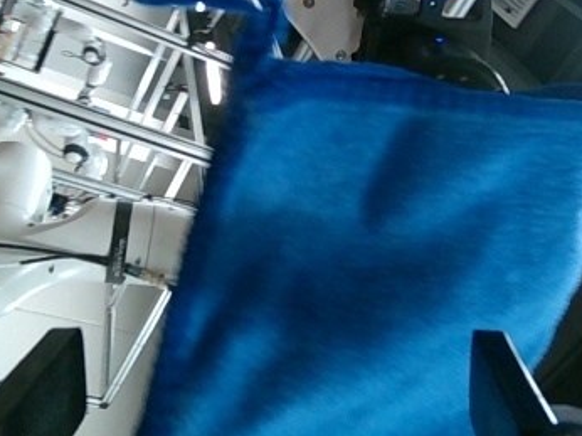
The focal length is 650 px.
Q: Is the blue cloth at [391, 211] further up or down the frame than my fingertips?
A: up
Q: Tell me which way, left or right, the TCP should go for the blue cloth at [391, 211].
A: right
